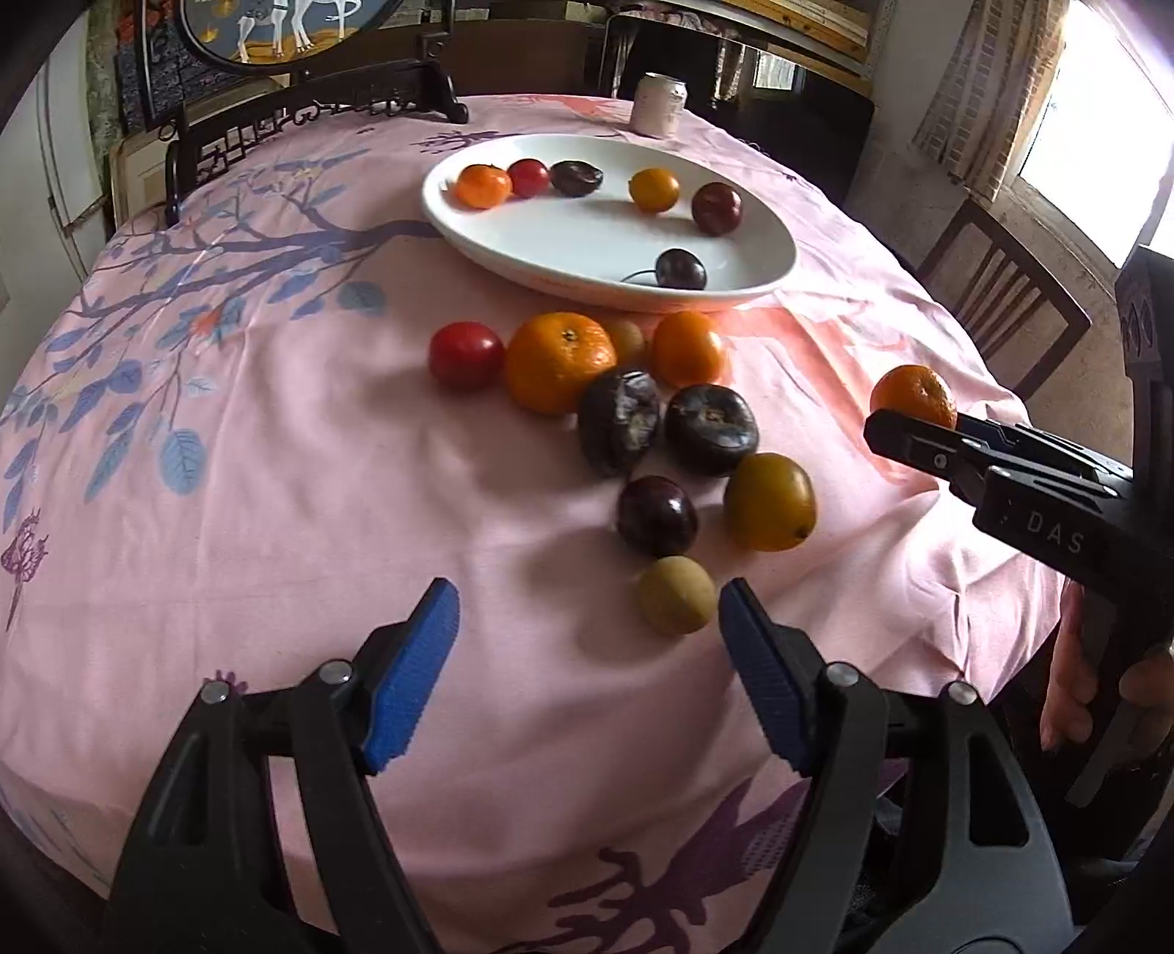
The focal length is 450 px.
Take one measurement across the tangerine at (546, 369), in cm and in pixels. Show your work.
True span ≈ 4.6 cm
Opposite edges: (517, 402), (592, 319)
Span in the image = √((592 - 517)² + (402 - 319)²) = 112 px
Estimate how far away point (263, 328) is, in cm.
19.3
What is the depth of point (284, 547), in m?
0.137
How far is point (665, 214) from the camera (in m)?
0.308
